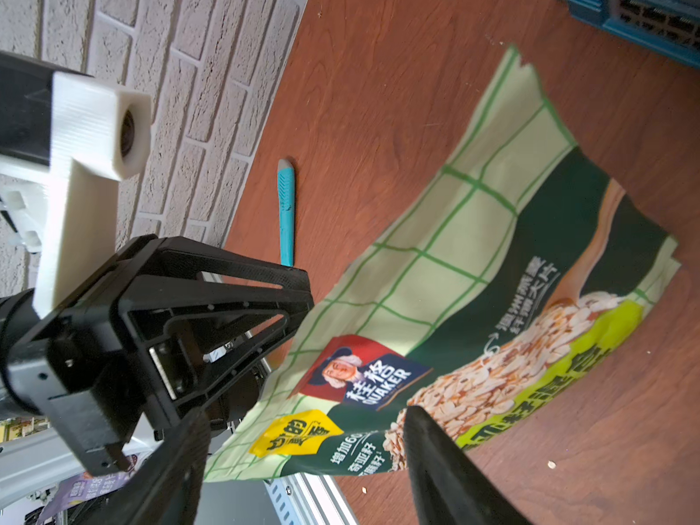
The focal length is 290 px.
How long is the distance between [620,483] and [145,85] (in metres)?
0.631

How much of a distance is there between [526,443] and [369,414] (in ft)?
0.553

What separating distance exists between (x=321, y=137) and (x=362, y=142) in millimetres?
77

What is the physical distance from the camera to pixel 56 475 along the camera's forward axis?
0.888ft

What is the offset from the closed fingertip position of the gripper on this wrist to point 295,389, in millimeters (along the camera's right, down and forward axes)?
(-8, -4, 18)

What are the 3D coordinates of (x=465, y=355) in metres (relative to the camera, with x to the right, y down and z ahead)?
(0.046, 0.035, 0.130)

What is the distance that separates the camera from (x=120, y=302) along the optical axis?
0.105m

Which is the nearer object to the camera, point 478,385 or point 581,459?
point 478,385

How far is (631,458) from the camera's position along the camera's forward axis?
21.2 centimetres

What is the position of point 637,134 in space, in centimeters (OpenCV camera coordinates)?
(18.2, -7.7, 21.7)

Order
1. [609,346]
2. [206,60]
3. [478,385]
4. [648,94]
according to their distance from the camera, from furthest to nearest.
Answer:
[206,60]
[648,94]
[609,346]
[478,385]

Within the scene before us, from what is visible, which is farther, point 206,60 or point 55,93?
point 206,60

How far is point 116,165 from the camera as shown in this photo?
100 mm

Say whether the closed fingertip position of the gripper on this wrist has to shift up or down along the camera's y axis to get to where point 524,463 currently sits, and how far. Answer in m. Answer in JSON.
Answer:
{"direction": "down", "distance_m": 0.091}

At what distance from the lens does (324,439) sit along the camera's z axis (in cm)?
14.9

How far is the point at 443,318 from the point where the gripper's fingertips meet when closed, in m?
0.058

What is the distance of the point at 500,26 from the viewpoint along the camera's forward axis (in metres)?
0.272

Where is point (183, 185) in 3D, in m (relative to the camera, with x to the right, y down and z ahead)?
(-0.308, -0.133, 0.505)

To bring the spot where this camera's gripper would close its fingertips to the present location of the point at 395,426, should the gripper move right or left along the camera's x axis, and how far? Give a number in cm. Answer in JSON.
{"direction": "right", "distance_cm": 3.5}

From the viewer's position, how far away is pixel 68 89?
8.8 cm

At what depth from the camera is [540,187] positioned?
9.9 cm

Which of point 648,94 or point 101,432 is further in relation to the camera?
point 648,94

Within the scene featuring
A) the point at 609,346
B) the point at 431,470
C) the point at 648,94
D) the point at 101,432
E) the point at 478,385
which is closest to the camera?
the point at 431,470

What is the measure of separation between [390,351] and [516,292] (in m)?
0.051

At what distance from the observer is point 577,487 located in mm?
226

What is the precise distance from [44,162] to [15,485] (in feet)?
1.189

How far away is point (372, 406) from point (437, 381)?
31mm
